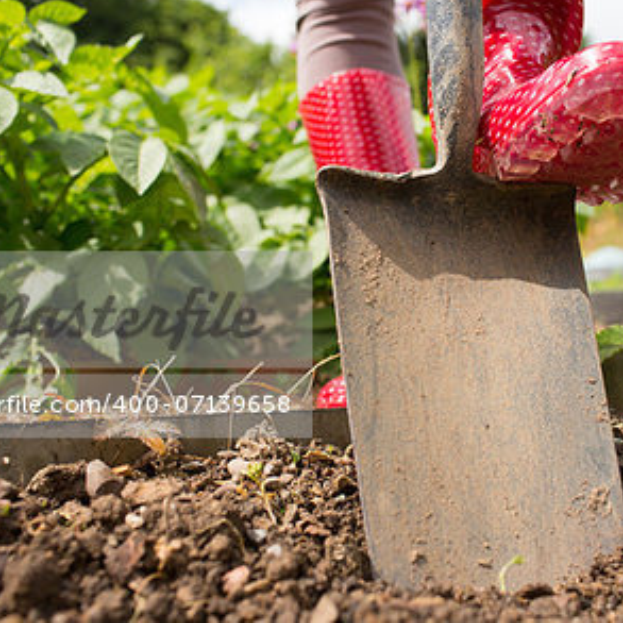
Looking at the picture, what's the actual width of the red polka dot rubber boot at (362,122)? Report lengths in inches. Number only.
4.5
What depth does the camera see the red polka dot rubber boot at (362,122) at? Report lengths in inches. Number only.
39.0
